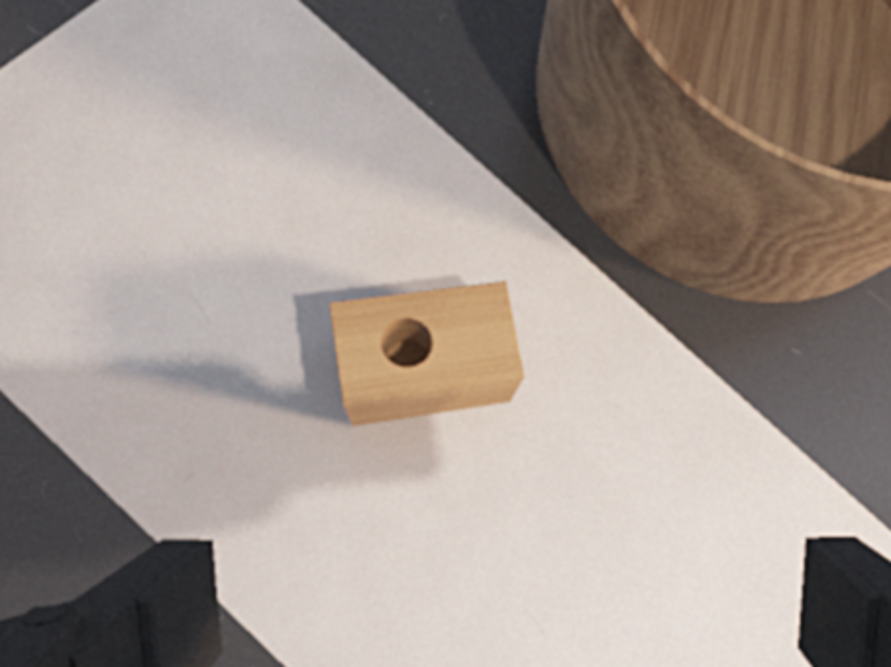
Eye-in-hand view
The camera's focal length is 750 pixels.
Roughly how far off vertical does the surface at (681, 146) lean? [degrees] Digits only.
0

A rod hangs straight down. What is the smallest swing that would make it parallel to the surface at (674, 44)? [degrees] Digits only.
90

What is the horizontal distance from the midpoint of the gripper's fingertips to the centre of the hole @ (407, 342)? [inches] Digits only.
3.3

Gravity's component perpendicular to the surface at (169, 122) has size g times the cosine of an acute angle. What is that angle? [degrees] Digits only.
0

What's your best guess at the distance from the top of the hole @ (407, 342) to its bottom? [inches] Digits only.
1.1

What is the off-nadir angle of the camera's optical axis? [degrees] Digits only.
18

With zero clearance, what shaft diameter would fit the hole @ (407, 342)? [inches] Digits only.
0.7

